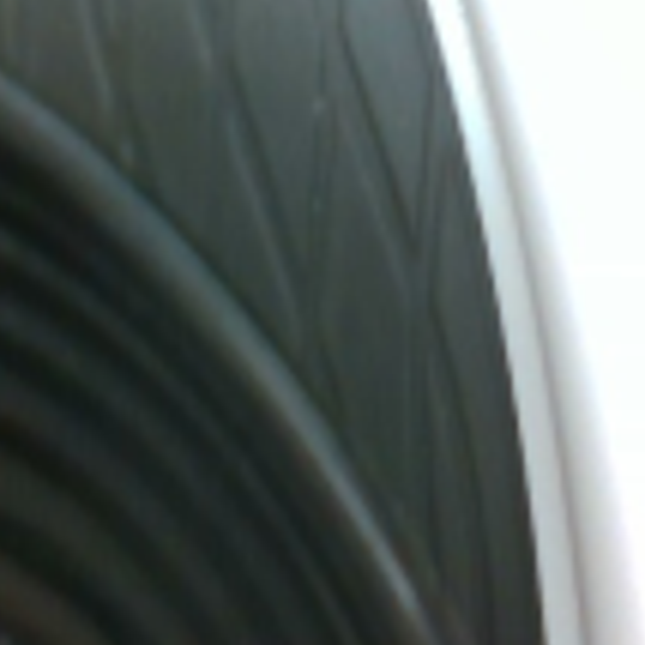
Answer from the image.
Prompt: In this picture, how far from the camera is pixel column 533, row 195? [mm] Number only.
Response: 119

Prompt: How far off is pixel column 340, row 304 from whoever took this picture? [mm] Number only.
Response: 125

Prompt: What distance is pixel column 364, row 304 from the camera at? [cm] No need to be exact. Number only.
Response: 12

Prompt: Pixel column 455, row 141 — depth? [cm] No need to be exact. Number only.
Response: 12

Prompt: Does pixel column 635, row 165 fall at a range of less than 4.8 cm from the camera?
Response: Nope.

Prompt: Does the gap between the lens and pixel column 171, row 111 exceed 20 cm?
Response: Nope.

